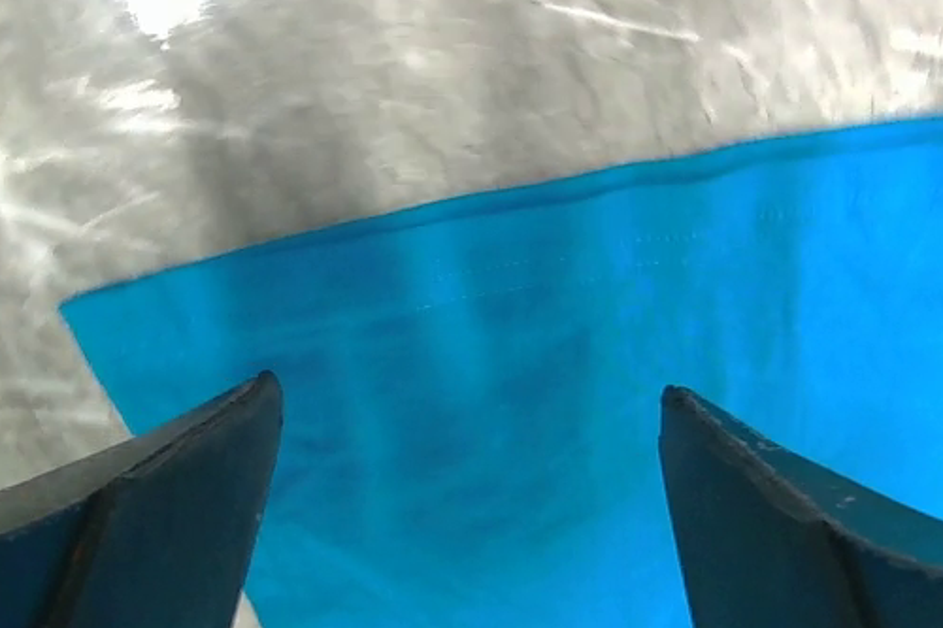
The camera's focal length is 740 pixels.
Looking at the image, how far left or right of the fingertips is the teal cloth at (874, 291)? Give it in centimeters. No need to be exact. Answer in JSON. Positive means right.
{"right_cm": 11}
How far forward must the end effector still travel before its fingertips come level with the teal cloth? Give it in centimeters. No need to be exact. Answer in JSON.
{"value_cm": 5}
